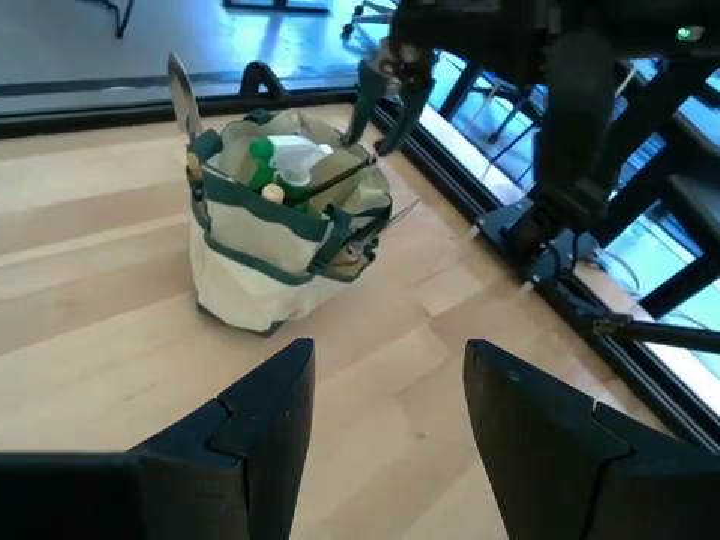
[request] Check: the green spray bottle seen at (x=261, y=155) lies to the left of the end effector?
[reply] Yes.
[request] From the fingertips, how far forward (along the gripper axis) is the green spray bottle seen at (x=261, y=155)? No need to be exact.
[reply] 0.29 m.
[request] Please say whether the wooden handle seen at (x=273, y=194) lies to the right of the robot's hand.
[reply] No.
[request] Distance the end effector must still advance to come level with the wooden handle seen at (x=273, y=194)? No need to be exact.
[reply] 0.26 m.
